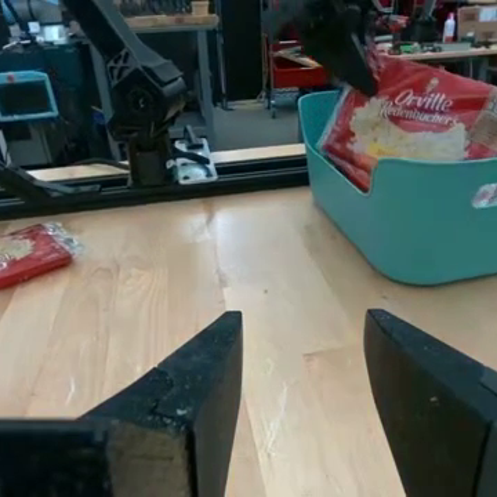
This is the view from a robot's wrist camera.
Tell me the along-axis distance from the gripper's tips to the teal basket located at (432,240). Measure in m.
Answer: 0.240m
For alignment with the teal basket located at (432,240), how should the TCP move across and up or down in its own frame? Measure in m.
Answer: right 0.127m and down 0.062m
